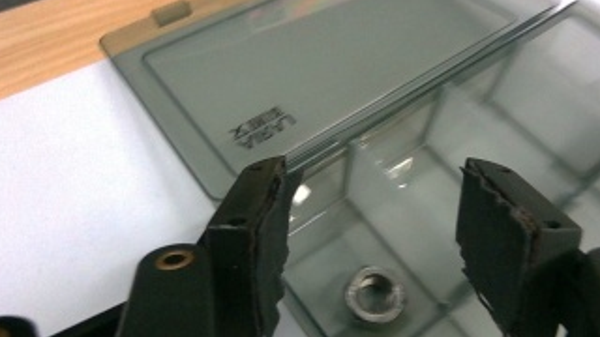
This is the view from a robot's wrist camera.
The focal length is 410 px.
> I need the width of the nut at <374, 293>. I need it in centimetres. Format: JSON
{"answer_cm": 2.2}
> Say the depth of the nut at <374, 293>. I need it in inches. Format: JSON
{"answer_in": 6.2}
